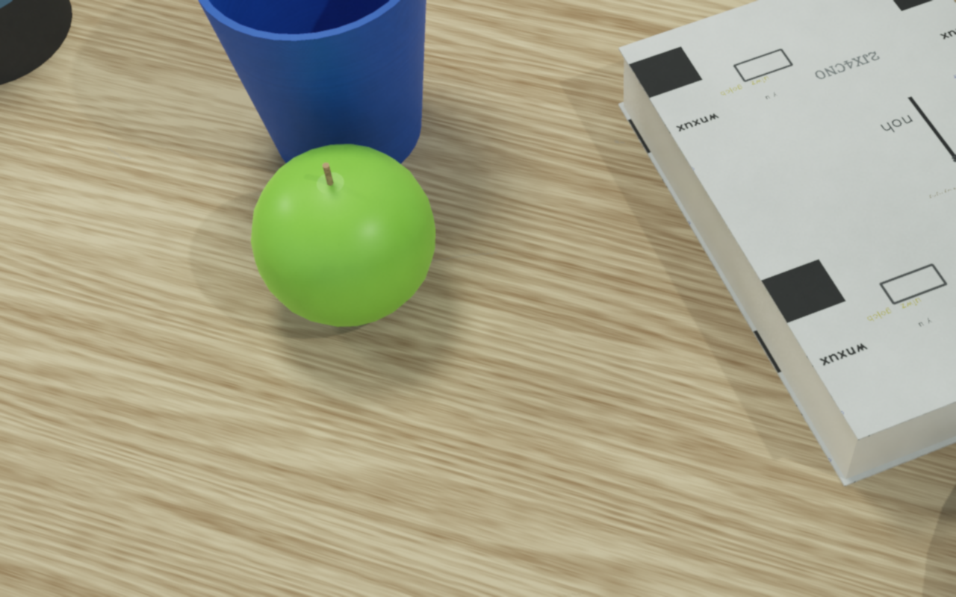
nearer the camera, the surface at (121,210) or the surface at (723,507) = surface at (723,507)
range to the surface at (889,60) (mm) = 576
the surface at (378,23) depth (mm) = 522
